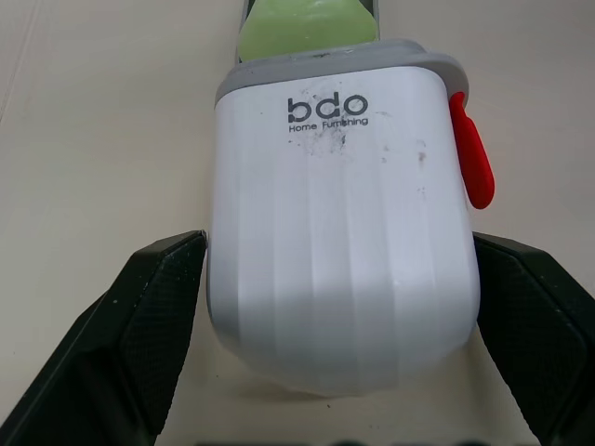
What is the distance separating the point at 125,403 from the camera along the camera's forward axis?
0.063 metres

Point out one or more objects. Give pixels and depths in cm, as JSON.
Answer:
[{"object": "white case cover", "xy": [342, 224], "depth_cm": 7.6}]

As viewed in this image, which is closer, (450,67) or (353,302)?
(353,302)

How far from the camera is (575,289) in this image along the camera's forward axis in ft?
0.211

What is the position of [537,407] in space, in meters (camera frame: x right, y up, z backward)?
(0.044, -0.034, -0.067)

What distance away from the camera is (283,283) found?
0.072 metres

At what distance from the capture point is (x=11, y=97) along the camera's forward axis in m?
0.173

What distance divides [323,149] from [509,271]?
48mm

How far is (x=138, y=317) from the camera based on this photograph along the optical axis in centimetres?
6.3

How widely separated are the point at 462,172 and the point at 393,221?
0.035 meters

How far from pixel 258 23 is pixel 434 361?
11.7 cm

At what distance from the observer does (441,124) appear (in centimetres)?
8.6

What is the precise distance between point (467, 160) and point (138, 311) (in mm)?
85

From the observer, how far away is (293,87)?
0.305 feet

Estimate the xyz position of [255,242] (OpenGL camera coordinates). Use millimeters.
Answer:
(-9, -4, -77)

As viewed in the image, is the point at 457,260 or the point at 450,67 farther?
the point at 450,67

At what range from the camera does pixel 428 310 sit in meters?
0.069
